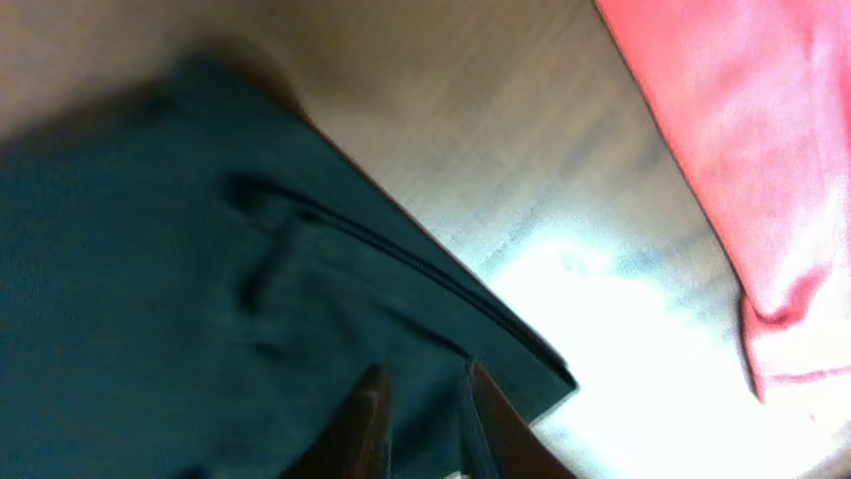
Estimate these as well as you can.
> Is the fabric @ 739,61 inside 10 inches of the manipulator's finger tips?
yes
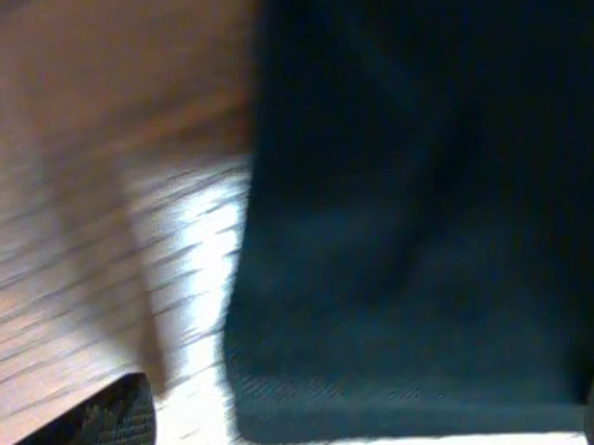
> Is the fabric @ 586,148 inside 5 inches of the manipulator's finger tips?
yes
